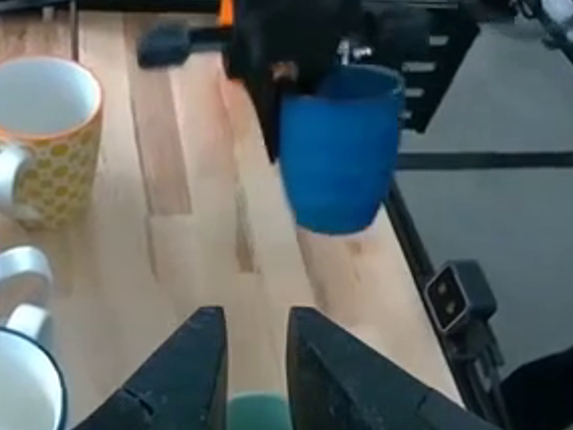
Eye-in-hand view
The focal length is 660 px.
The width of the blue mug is 8 cm.
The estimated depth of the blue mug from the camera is 42 cm.
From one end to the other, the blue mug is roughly 12 cm.
